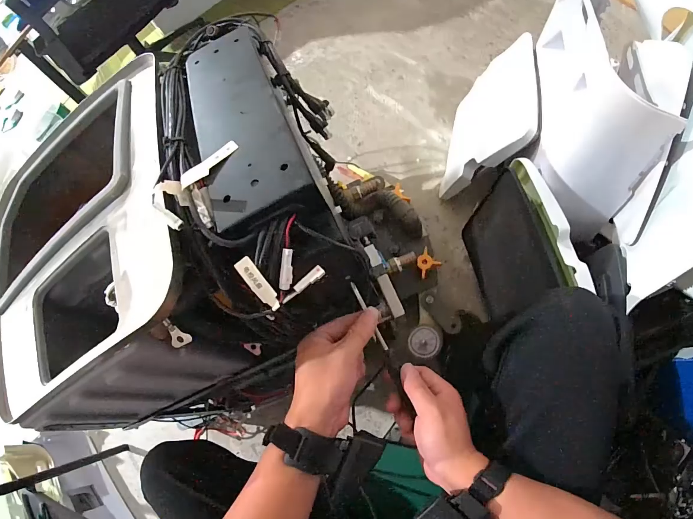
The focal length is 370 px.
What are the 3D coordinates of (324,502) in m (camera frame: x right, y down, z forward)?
(-0.027, 0.222, 0.283)

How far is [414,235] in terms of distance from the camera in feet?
2.502

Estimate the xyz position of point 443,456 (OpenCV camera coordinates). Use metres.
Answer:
(0.084, 0.175, 0.286)

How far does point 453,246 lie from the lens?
83.1 centimetres

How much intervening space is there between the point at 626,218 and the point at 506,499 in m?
0.463

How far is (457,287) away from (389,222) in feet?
0.676

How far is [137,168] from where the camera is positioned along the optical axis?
315mm

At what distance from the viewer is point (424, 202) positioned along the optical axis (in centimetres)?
90.0

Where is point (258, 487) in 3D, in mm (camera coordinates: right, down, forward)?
(-79, 186, 256)

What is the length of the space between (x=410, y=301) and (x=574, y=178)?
410 mm

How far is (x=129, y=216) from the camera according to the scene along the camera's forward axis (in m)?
0.297

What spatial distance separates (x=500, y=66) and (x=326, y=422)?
0.794m

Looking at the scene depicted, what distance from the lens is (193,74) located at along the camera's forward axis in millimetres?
343

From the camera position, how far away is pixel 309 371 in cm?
31.7

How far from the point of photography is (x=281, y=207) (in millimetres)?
265

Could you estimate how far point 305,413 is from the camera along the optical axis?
11.39 inches

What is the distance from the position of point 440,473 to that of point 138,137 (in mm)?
454
